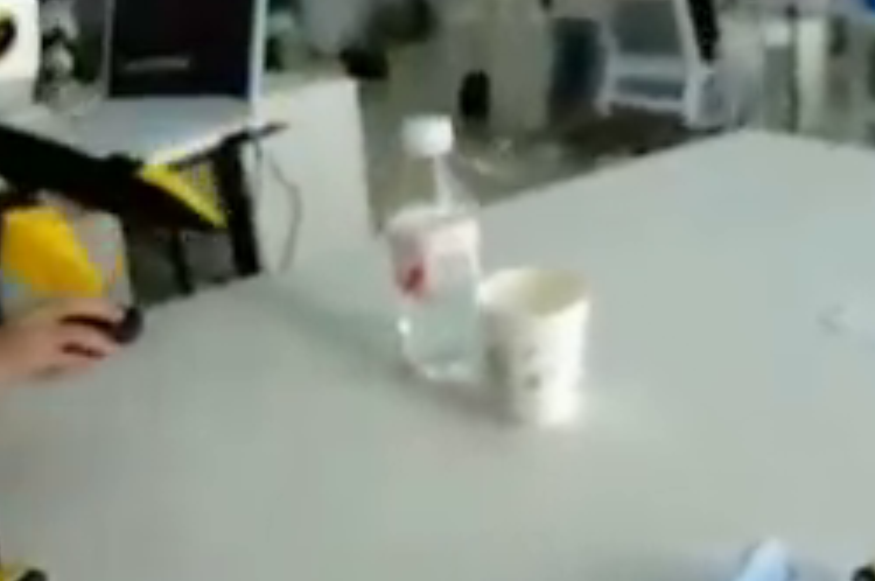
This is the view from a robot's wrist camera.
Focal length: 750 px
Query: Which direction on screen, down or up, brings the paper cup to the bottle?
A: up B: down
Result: A: up
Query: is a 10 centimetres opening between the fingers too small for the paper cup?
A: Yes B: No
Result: B: No
